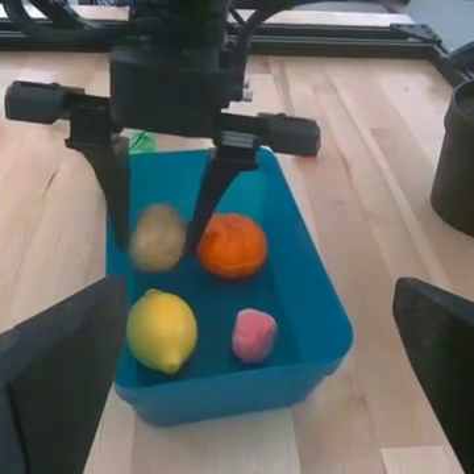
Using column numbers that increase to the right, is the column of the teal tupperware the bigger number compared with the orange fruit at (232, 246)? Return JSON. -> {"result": "yes"}
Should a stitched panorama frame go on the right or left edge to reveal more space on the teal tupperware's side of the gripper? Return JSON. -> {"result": "right"}
